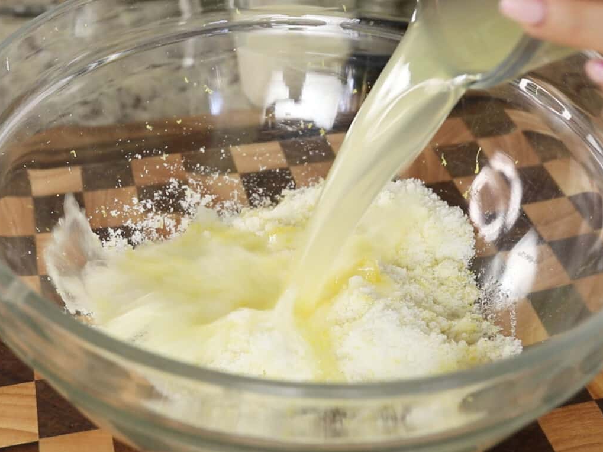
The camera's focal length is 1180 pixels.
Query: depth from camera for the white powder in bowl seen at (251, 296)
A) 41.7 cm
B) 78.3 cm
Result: A)
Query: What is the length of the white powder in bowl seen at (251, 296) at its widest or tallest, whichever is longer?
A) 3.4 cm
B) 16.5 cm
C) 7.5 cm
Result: B)
